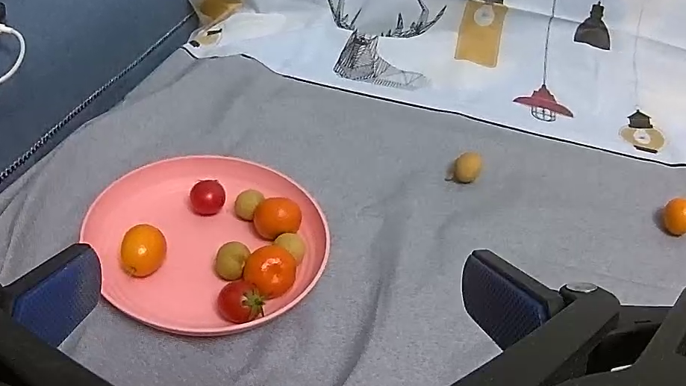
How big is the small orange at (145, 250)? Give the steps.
Physical size ≈ 3.5 cm
Edges: (120, 250), (166, 250)
Apparent size = 166 - 120 = 46 px
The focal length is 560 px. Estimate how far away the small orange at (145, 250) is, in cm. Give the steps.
Depth = focal length * physical size / apparent size = 560 * 3.5 / 46 = 42.6 cm
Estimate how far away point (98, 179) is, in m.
0.497
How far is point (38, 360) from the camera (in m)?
0.066
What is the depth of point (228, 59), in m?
0.694
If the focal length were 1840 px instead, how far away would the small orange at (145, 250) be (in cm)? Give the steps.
Depth = focal length * physical size / apparent size = 1840 * 3.5 / 46 = 140.0 cm
